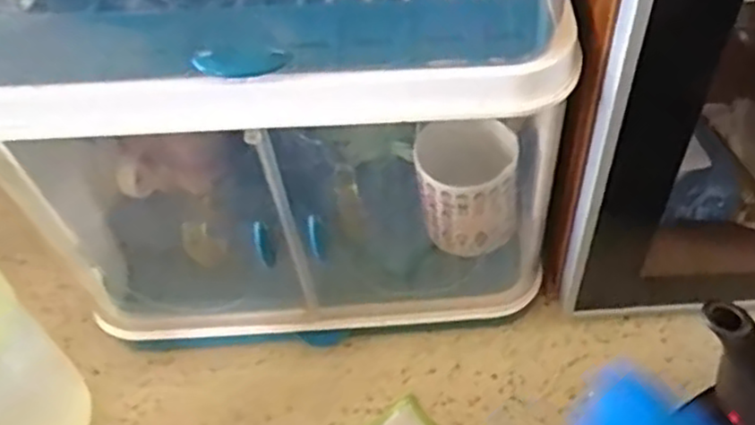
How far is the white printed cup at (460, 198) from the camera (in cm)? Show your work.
Endpoints: (466, 121), (466, 258)
Real span ≈ 11.4 cm
Span in the image = 258 - 121 = 137 px
Focal length ≈ 720 px
Distance from the camera = focal length * real span / span in the image = 720 * 11.4 / 137 = 59.9 cm
